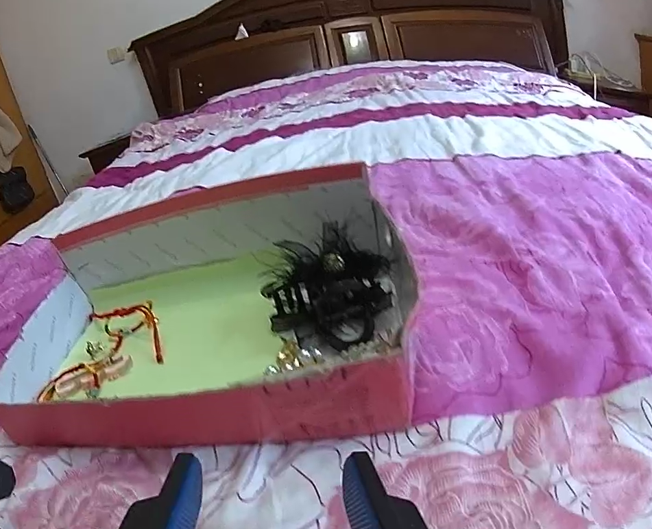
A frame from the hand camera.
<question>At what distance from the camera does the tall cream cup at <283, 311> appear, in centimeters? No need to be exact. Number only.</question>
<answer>Not visible.</answer>
<question>What's the camera depth reading for pixel <276, 175>, in centimeters? No need to be exact. Number only.</question>
<answer>28</answer>
<question>If I'm looking through this camera, how far away is pixel <190, 127>, in centimeters? No need to be exact. Number only.</question>
<answer>130</answer>
<question>Where in the image do you see a wooden headboard, and how far from the camera (in centimeters)?</question>
<answer><352, 33>, 165cm</answer>
